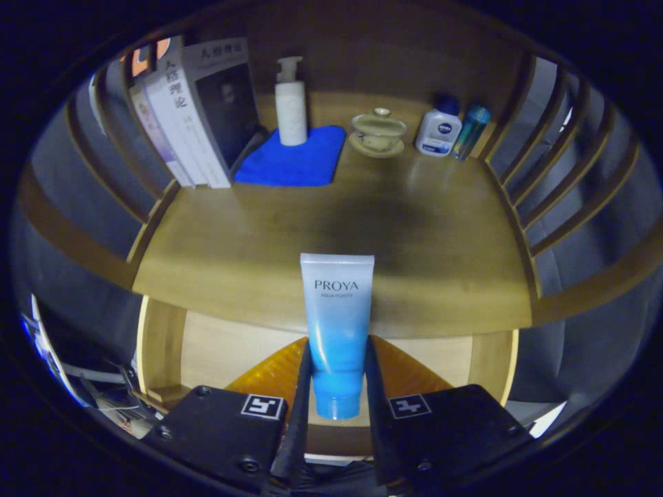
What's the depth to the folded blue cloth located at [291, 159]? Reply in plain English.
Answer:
The distance from the camera to the folded blue cloth located at [291, 159] is 11.8 inches.
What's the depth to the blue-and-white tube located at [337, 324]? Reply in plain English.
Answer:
The distance from the camera to the blue-and-white tube located at [337, 324] is 4.6 inches.
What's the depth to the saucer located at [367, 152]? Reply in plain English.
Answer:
The distance from the camera to the saucer located at [367, 152] is 12.2 inches.
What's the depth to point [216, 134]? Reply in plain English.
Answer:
The distance from the camera to point [216, 134] is 8.4 inches.
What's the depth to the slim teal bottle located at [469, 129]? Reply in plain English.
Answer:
The distance from the camera to the slim teal bottle located at [469, 129] is 10.5 inches.
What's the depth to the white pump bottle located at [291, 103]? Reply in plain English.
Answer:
The distance from the camera to the white pump bottle located at [291, 103] is 9.8 inches.
